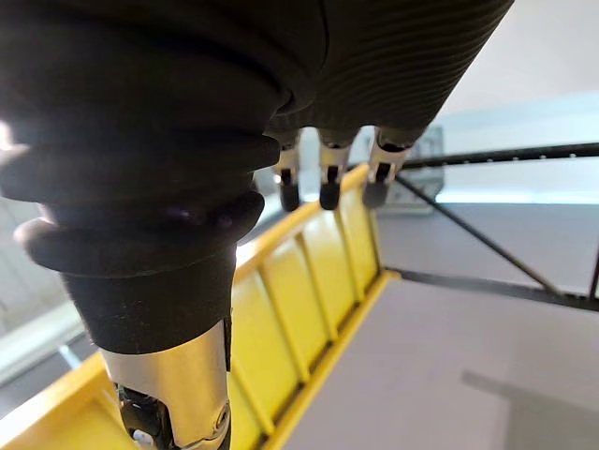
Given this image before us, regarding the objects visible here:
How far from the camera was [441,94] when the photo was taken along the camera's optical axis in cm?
8.8

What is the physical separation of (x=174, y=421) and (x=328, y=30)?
0.345ft

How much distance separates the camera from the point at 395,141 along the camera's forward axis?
0.119 metres

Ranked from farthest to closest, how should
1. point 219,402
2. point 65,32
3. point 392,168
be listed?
point 392,168 > point 219,402 > point 65,32

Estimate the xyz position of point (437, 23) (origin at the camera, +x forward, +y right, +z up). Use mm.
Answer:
(63, 32, 47)

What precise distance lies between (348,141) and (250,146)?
0.078 metres

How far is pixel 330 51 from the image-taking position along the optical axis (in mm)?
69

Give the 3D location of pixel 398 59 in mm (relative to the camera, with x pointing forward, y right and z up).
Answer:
(73, 27, 45)

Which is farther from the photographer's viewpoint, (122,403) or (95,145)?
(122,403)

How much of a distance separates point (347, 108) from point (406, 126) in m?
0.025

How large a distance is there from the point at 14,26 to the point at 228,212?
1.74 inches

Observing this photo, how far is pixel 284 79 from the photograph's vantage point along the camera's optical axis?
6.5cm

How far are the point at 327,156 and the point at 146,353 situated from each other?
0.121m

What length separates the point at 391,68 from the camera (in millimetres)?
76

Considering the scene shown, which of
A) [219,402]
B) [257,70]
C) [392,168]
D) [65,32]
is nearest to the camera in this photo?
[65,32]

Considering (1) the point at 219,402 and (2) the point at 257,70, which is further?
(1) the point at 219,402

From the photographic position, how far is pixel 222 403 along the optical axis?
86mm

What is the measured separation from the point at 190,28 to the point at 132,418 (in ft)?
0.301

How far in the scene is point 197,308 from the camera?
6.8cm

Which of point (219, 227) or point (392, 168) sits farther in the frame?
point (392, 168)

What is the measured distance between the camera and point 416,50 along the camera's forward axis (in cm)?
7.0

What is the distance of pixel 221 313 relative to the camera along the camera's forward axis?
0.074m

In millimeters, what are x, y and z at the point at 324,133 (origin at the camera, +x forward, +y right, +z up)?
(120, 13, 43)
